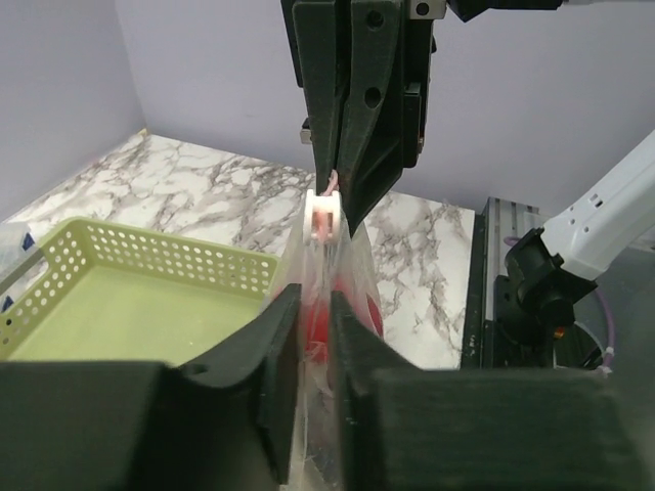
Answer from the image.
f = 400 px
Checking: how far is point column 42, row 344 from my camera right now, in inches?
18.3 in
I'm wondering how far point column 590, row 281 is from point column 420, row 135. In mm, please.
298 mm
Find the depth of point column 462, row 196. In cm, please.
76.7 cm
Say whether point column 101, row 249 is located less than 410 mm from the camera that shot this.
no
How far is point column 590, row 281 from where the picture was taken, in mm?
414 mm
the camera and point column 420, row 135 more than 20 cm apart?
yes
